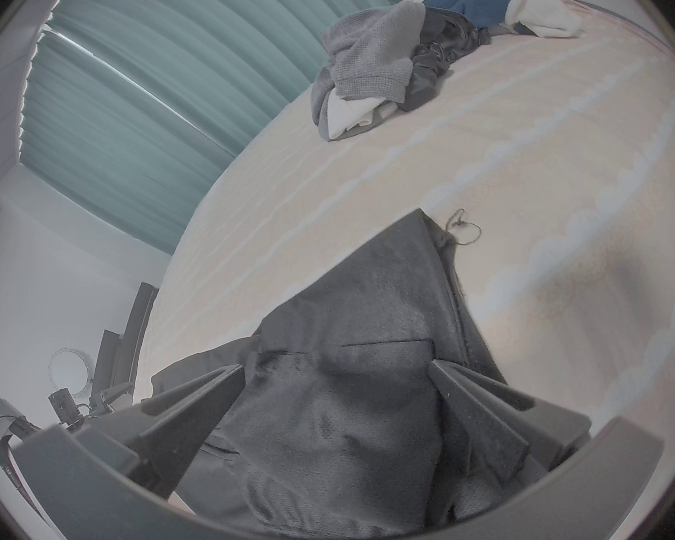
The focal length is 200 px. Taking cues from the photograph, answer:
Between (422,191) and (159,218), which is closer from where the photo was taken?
(422,191)

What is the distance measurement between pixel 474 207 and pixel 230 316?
0.904 feet

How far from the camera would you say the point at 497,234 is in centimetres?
9.6

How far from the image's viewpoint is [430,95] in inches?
6.85

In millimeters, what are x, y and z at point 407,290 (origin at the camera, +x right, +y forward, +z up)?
(37, 105, -11)

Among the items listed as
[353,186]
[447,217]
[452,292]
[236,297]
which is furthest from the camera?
[236,297]

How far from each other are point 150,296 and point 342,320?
2.508 metres

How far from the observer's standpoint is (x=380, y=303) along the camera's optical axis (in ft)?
0.372

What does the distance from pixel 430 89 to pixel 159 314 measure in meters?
0.997

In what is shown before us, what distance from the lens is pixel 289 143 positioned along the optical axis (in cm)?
41.6

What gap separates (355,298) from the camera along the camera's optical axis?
0.126 meters

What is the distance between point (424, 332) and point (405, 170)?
0.444ft

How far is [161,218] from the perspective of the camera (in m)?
1.598

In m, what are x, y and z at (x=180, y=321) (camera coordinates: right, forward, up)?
(-0.371, 0.396, -0.123)

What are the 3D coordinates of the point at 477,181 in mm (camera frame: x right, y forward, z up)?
(96, 115, 59)

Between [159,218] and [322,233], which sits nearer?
[322,233]

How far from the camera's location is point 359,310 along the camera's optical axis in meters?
0.120

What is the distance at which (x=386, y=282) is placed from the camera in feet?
0.372

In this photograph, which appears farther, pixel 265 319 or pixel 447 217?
pixel 265 319

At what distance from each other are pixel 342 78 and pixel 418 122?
102 millimetres

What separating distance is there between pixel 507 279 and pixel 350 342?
9.2 centimetres

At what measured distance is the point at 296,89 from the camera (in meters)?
0.984

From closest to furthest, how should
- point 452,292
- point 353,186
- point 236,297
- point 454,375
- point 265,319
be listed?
point 454,375 < point 452,292 < point 265,319 < point 353,186 < point 236,297
